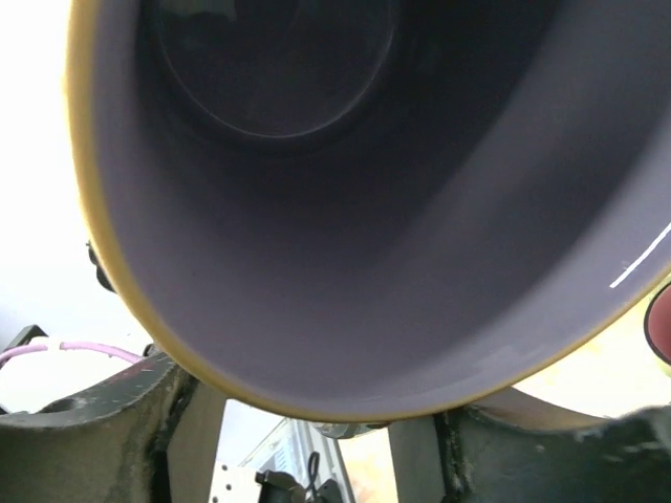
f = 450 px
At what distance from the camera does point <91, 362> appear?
It's 13.5 in away.
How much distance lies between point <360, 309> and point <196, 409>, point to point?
Roughly 1.7 in.
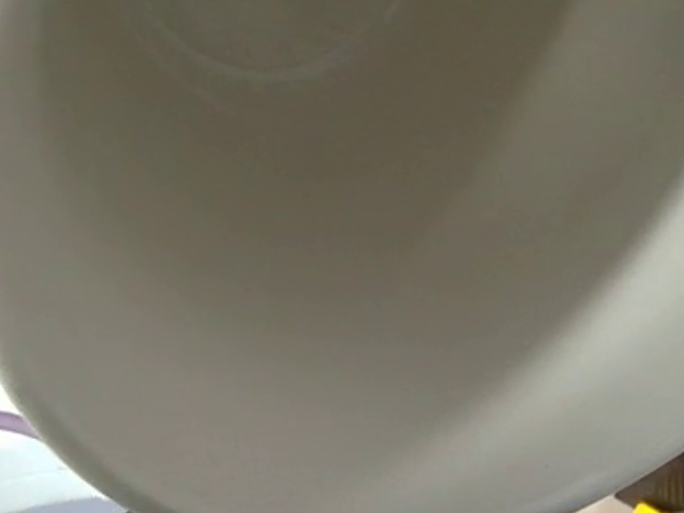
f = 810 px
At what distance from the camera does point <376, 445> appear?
It's 3.3 in away.
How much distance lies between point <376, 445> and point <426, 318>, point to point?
Roughly 0.7 in.
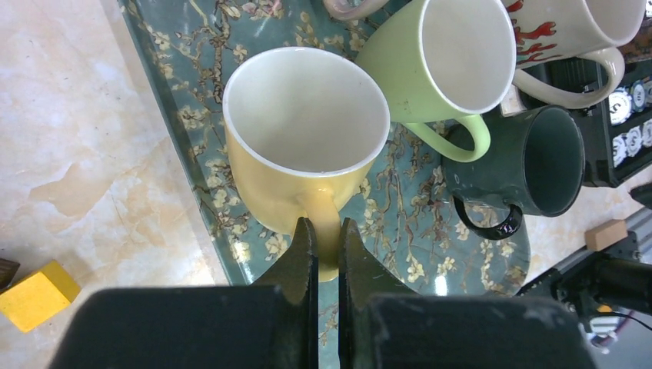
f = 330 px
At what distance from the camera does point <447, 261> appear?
It's 13.3 in away.
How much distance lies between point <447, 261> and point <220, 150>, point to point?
Roughly 9.6 in.
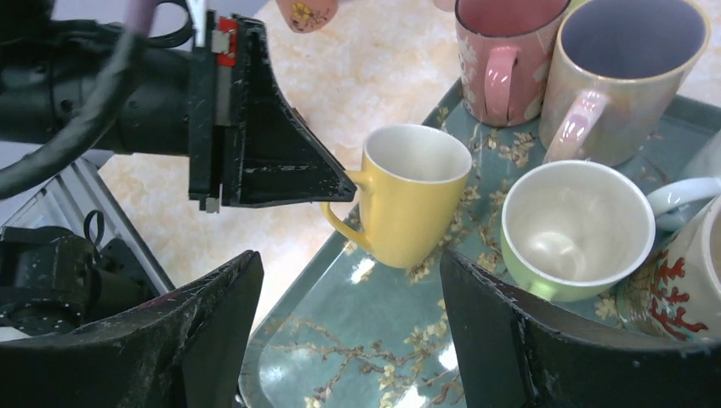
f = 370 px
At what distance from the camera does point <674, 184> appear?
It's 9.2 in away.
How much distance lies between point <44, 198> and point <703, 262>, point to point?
Roughly 29.7 in.
